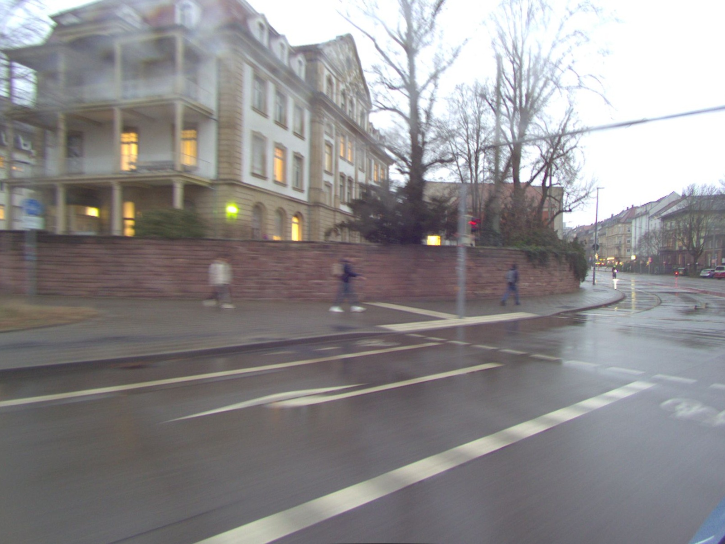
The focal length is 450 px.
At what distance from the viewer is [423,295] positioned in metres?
19.0

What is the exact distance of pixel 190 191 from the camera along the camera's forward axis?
29710mm

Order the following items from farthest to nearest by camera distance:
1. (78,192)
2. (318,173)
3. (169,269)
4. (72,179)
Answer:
(318,173) > (78,192) > (72,179) > (169,269)

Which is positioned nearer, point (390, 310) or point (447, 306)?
point (390, 310)

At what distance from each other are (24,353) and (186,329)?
3010 mm

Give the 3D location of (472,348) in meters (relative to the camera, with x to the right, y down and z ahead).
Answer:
(4.99, 3.33, 20.06)

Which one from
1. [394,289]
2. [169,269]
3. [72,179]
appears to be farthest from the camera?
[72,179]

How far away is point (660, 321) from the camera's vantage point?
13410mm

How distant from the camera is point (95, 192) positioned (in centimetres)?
3223

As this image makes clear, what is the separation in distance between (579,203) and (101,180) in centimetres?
3380

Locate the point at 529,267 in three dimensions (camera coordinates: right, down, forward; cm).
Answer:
(848, -22, 2250)

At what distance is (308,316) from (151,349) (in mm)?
5358

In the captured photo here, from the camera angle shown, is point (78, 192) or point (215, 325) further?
point (78, 192)

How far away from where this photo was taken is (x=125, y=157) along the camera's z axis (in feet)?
91.6

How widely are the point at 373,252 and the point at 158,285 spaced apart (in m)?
8.07

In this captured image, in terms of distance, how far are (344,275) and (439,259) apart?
6.10m

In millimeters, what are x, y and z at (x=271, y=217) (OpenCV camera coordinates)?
(-6638, -3860, 33370)

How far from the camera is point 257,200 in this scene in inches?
1245

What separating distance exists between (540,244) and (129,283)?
18.7 metres

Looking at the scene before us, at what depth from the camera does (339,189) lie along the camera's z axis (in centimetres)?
4447

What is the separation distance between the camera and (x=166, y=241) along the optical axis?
16698 mm

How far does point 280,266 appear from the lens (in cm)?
1724

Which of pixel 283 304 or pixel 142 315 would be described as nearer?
pixel 142 315
